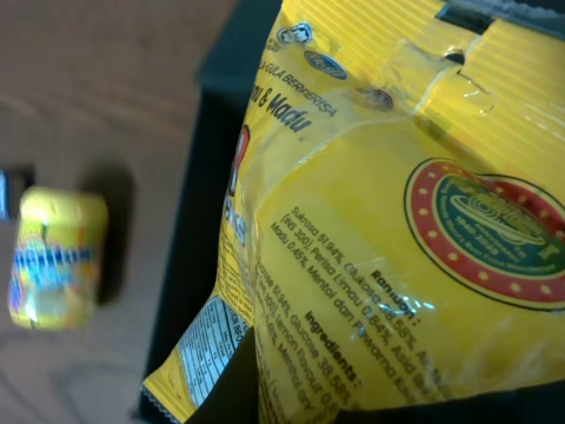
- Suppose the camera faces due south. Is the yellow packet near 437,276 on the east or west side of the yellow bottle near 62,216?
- west
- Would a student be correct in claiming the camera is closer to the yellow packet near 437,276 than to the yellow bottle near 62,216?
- yes
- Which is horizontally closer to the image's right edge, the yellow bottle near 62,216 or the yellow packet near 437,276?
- the yellow packet
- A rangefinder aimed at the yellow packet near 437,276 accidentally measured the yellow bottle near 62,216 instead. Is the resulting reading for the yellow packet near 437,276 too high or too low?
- too high
